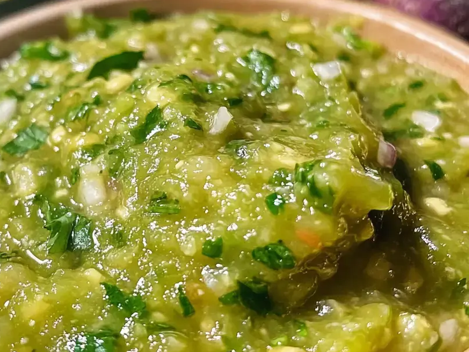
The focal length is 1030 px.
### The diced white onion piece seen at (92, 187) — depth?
25.7 cm

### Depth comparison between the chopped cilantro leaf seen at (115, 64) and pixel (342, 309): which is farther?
The chopped cilantro leaf seen at (115, 64)

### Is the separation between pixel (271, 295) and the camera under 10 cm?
No

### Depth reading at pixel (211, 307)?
23.8 cm

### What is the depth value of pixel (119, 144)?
26.0 cm

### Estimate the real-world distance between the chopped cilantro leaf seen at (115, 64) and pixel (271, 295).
8.7 cm

